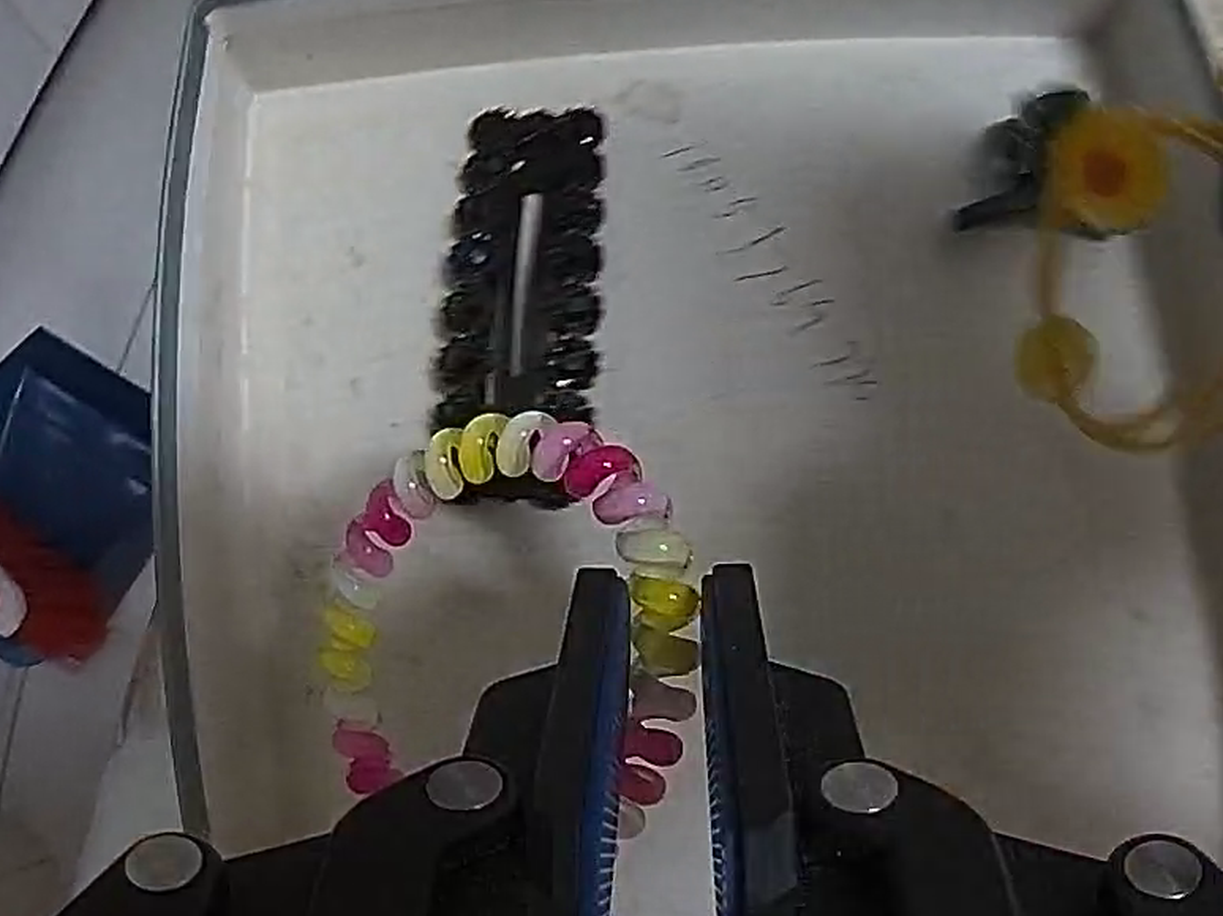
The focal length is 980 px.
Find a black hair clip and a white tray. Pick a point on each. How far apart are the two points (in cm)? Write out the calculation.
Black hair clip: pixel (520, 304), depth: about 18.0 cm
White tray: pixel (1110, 646), depth: about 17.6 cm
Difference in the image plane: about 13.5 cm
Depth difference = 18.0 - 17.6 = 0.4 cm
Total distance = sqrt(difference in the image plane^2 + depth difference^2) = sqrt(13.5^2 + 0.4^2) = 13.5 cm
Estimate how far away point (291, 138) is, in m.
0.20
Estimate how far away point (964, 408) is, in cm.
18.7
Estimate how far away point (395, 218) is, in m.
0.19
